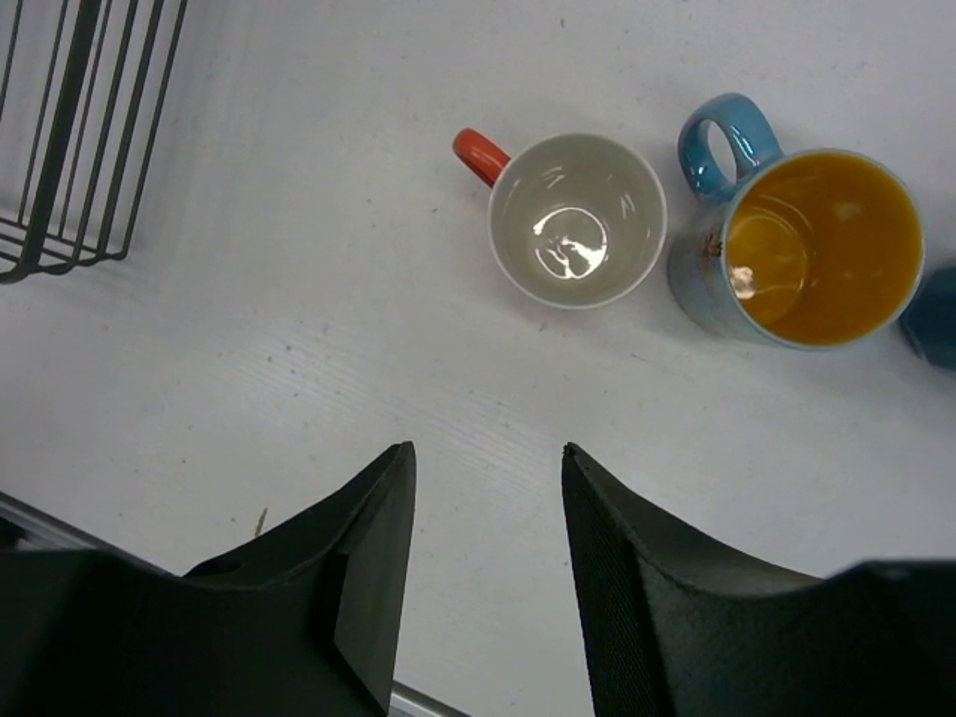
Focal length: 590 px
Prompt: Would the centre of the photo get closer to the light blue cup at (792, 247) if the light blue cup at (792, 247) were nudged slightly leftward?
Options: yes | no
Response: yes

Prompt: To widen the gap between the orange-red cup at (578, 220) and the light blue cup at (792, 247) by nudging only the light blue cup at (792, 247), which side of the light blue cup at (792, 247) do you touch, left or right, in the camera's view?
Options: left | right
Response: left

